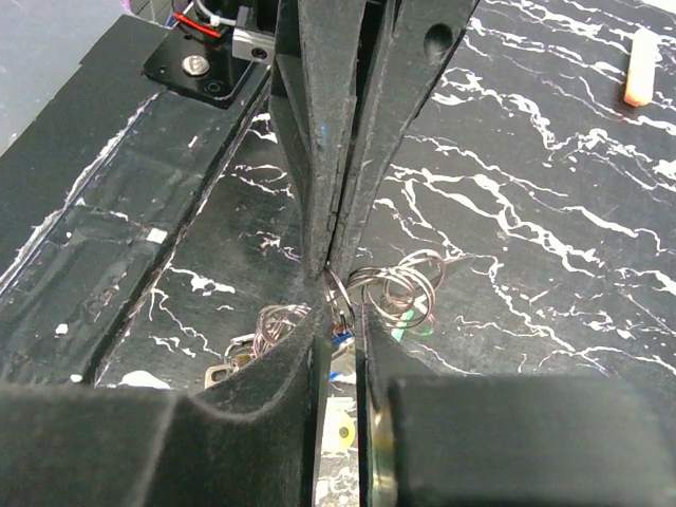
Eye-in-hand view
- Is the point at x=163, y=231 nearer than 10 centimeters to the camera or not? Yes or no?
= No
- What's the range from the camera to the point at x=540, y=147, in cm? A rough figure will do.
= 38
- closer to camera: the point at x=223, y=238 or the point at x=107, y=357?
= point at x=107, y=357
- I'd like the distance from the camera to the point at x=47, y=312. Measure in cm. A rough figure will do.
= 27
